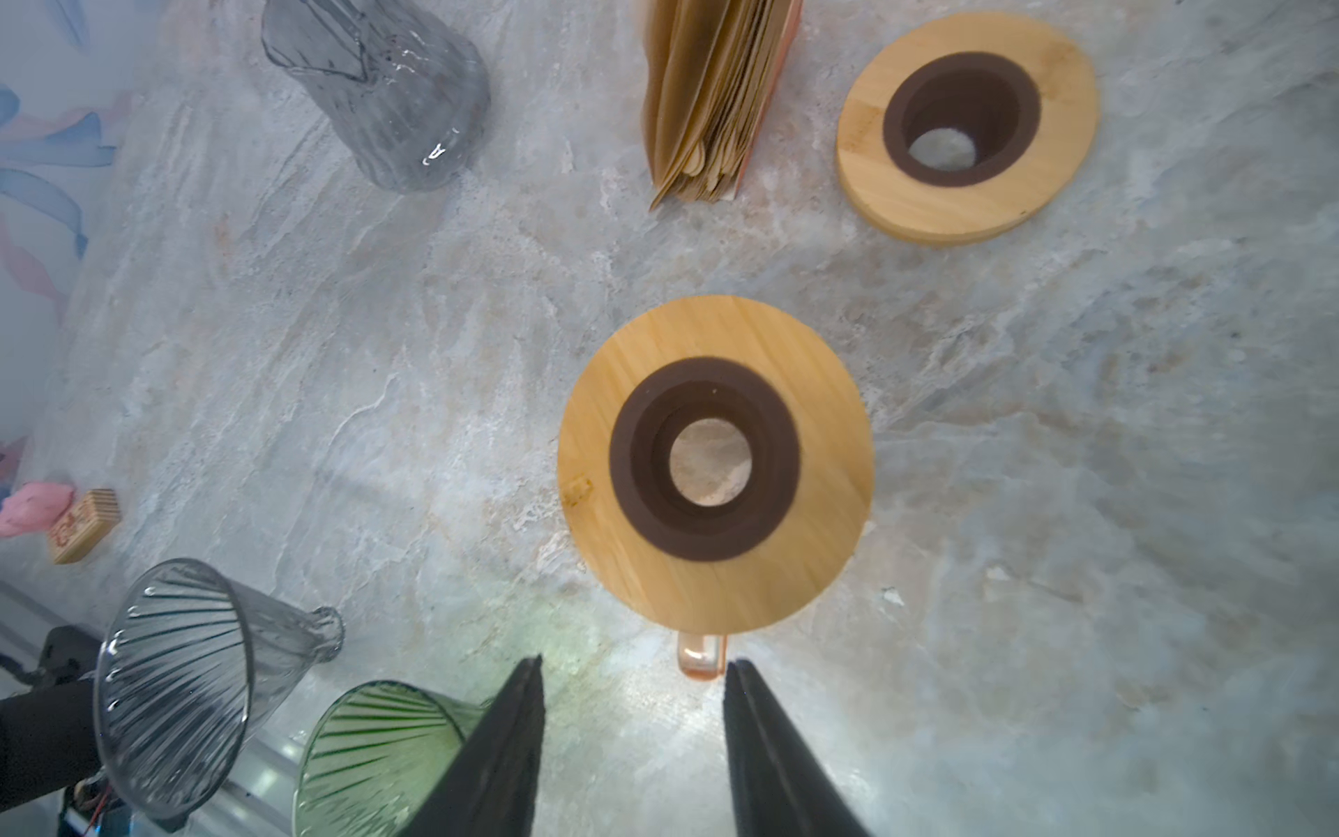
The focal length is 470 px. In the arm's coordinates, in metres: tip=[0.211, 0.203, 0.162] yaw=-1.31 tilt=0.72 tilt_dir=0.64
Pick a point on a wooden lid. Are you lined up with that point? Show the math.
Wooden lid: at (708, 568)
Where the gripper would land, going straight down: (682, 628)
Offset right in the image ≈ 0.009 m
Offset up in the image ≈ 0.017 m
Image right, in the arm's axes = (cos(yaw), sin(yaw)) = (cos(-1.31), sin(-1.31)) = (0.258, -0.966)
Image up, in the arm's axes = (-sin(yaw), cos(yaw)) = (0.966, 0.258)
Move = offset right * image right + offset up * image up = 0.009 * (0.258, -0.966) + 0.017 * (0.966, 0.258) = (0.019, -0.004) m
Goal = tip + move = (0.211, 0.203) + (0.019, -0.004) = (0.230, 0.199) m
Length of the move = sqrt(0.019^2 + (-0.004)^2) = 0.019 m
Lined up (within 0.02 m)? 0.019 < 0.02, so yes
